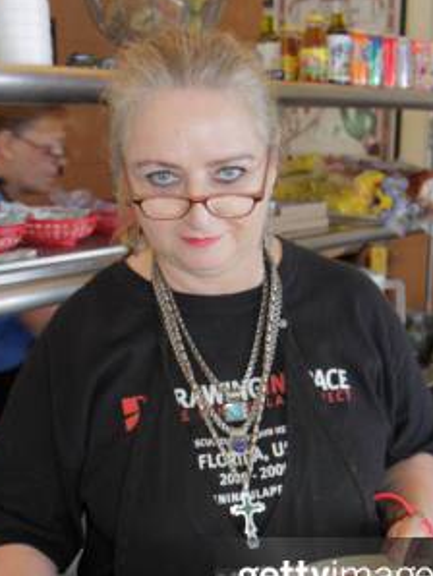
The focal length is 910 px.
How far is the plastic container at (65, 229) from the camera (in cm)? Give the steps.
Opposite edges: (25, 235), (95, 230)
Actual size ≈ 14.1 cm
Size in the image = √((95 - 25)² + (235 - 230)²) = 70 px
Distance = focal length · actual size / size in the image = 910 · 14.1 / 70 = 183.3 cm
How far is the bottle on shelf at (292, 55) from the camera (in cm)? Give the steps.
Opposite edges: (290, 28), (290, 82)
Actual size ≈ 14.3 cm
Size in the image = 82 - 28 = 54 px
Distance = focal length · actual size / size in the image = 910 · 14.3 / 54 = 241.0 cm
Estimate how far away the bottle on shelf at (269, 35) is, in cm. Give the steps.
Opposite edges: (266, 0), (275, 80)
Actual size ≈ 21.8 cm
Size in the image = √((275 - 266)² + (80 - 0)²) = 81 px
Distance = focal length · actual size / size in the image = 910 · 21.8 / 81 = 244.9 cm
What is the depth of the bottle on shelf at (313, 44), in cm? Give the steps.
Opposite edges: (313, 15), (313, 82)
Actual size ≈ 17.6 cm
Size in the image = 82 - 15 = 67 px
Distance = focal length · actual size / size in the image = 910 · 17.6 / 67 = 239.0 cm
